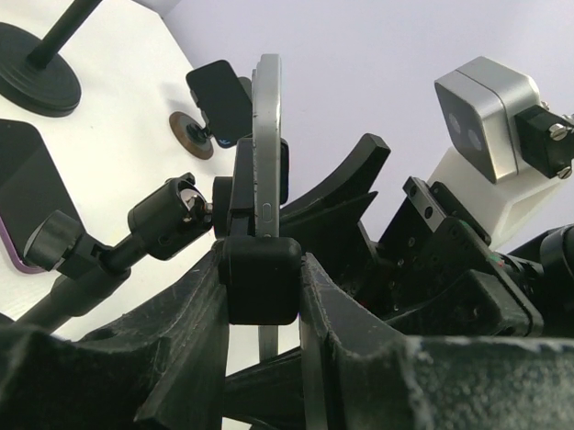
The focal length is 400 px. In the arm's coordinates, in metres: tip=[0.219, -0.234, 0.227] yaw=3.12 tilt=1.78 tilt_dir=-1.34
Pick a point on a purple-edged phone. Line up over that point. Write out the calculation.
Purple-edged phone: at (7, 158)
Where the gripper would land: below the picture
Offset right in the picture ≈ -0.113 m
Offset up in the picture ≈ 0.191 m
Picture right, in the arm's axes = (cos(yaw), sin(yaw)) = (cos(3.12), sin(3.12)) = (-1.000, 0.022)
Picture up, in the arm's axes = (-sin(yaw), cos(yaw)) = (-0.022, -1.000)
Move = offset right * picture right + offset up * picture up = -0.113 * (-1.000, 0.022) + 0.191 * (-0.022, -1.000) = (0.109, -0.193) m
Goal = tip + move = (0.219, -0.234) + (0.109, -0.193) = (0.328, -0.427) m
Distance to move = sqrt(0.109^2 + (-0.193)^2) = 0.222 m
Lined up before the move (within 0.02 m)? 0.222 >= 0.02, so no
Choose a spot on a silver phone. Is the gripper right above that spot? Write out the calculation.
Silver phone: at (267, 73)
Where the gripper would land: below the picture
Offset right in the picture ≈ -0.049 m
Offset up in the picture ≈ 0.005 m
Picture right, in the arm's axes = (cos(yaw), sin(yaw)) = (cos(3.12), sin(3.12)) = (-1.000, 0.022)
Picture up, in the arm's axes = (-sin(yaw), cos(yaw)) = (-0.022, -1.000)
Move = offset right * picture right + offset up * picture up = -0.049 * (-1.000, 0.022) + 0.005 * (-0.022, -1.000) = (0.049, -0.006) m
Goal = tip + move = (0.219, -0.234) + (0.049, -0.006) = (0.268, -0.240) m
Distance to move = sqrt(0.049^2 + (-0.006)^2) = 0.049 m
Lined up (within 0.02 m)? 0.049 >= 0.02, so no
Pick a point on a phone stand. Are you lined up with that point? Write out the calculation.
Phone stand: at (16, 60)
Where the gripper would land: below the picture
Offset right in the picture ≈ -0.182 m
Offset up in the picture ≈ 0.302 m
Picture right, in the arm's axes = (cos(yaw), sin(yaw)) = (cos(3.12), sin(3.12)) = (-1.000, 0.022)
Picture up, in the arm's axes = (-sin(yaw), cos(yaw)) = (-0.022, -1.000)
Move = offset right * picture right + offset up * picture up = -0.182 * (-1.000, 0.022) + 0.302 * (-0.022, -1.000) = (0.175, -0.306) m
Goal = tip + move = (0.219, -0.234) + (0.175, -0.306) = (0.394, -0.540) m
Distance to move = sqrt(0.175^2 + (-0.306)^2) = 0.353 m
Lined up (within 0.02 m)? 0.353 >= 0.02, so no
